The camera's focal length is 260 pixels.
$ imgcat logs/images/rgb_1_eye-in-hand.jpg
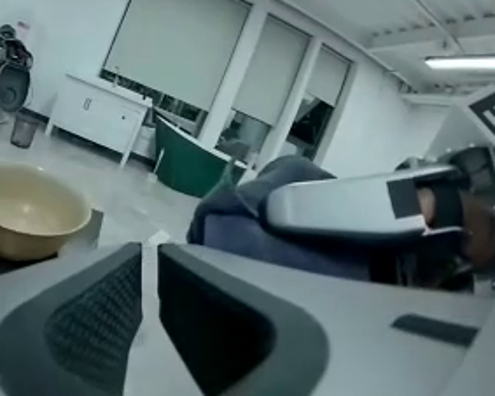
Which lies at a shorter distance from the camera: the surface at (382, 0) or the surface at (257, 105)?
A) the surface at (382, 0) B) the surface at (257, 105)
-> A
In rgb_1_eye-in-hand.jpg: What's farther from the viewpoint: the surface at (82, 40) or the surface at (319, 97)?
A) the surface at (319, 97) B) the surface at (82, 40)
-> A
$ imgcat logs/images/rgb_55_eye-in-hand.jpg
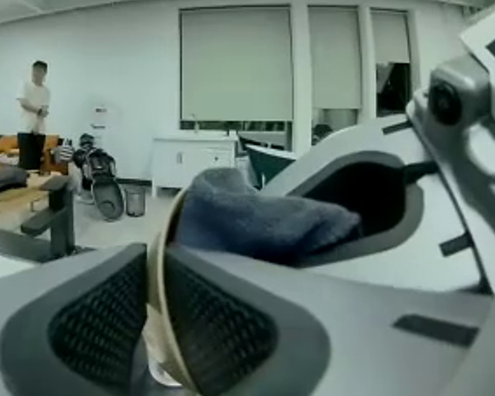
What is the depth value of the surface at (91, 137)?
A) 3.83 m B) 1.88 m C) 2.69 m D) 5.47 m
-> C
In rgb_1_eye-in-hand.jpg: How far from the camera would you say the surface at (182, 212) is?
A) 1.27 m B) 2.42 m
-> B
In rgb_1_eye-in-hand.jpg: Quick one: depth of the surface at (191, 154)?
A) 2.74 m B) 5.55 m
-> A
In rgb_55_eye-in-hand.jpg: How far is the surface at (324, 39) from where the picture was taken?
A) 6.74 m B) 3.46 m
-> B
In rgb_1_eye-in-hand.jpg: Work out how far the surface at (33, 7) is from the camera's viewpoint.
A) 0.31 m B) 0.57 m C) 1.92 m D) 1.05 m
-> C
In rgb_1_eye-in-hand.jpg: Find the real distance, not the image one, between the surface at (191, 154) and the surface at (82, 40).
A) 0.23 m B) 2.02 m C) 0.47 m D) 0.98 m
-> B
